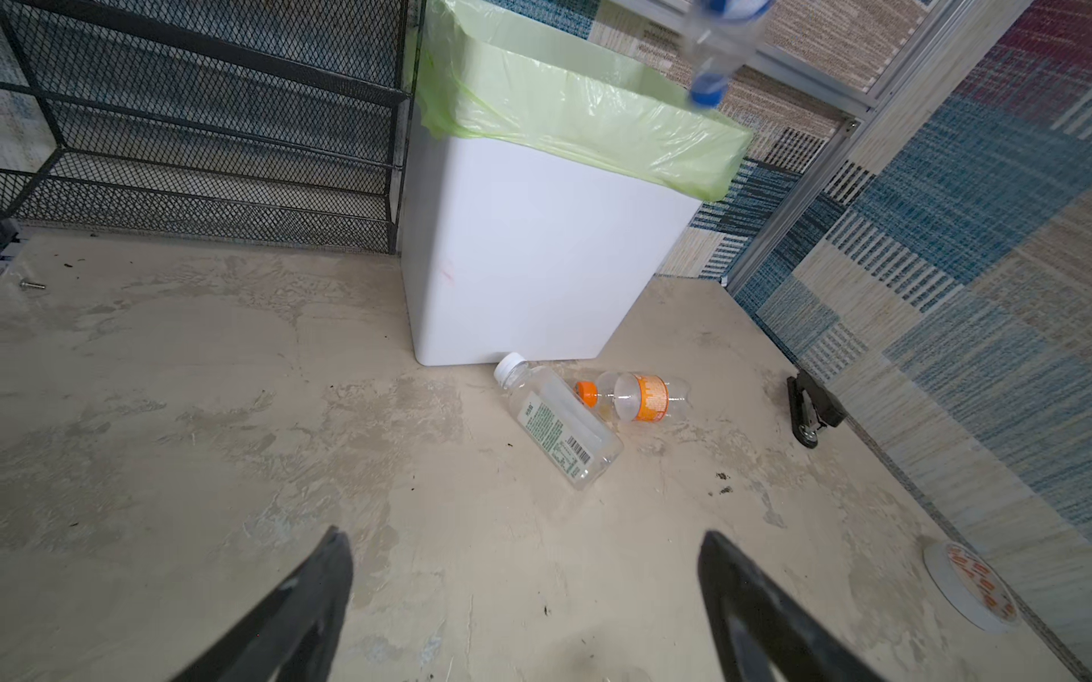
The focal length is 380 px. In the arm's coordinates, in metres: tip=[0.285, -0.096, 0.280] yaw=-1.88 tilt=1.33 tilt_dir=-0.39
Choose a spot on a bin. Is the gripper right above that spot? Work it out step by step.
Bin: at (566, 164)
Going straight down, the gripper lands: below the image
Gap right in the image ≈ 0.042 m
Gap up in the image ≈ 0.287 m
Image right, in the arm's axes = (cos(yaw), sin(yaw)) = (cos(-1.88), sin(-1.88)) = (-0.304, -0.953)
Image up, in the arm's axes = (-sin(yaw), cos(yaw)) = (0.953, -0.304)
Move = gap right * image right + gap up * image up = 0.042 * (-0.304, -0.953) + 0.287 * (0.953, -0.304) = (0.261, -0.127) m
Target = tip + move = (0.285, -0.096) + (0.261, -0.127) = (0.546, -0.223) m
Length of the move = sqrt(0.261^2 + (-0.127)^2) = 0.290 m
Lined up (within 0.02 m)? 0.290 >= 0.02, so no
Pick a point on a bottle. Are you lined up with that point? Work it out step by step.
Bottle: at (578, 441)
Going straight down, the gripper lands: below the image
Gap right in the image ≈ 0.127 m
Gap up in the image ≈ 0.184 m
Image right, in the arm's axes = (cos(yaw), sin(yaw)) = (cos(-1.88), sin(-1.88)) = (-0.304, -0.953)
Image up, in the arm's axes = (-sin(yaw), cos(yaw)) = (0.953, -0.304)
Move = gap right * image right + gap up * image up = 0.127 * (-0.304, -0.953) + 0.184 * (0.953, -0.304) = (0.137, -0.177) m
Target = tip + move = (0.285, -0.096) + (0.137, -0.177) = (0.422, -0.273) m
Length of the move = sqrt(0.137^2 + (-0.177)^2) = 0.224 m
Lined up (within 0.02 m)? 0.224 >= 0.02, so no
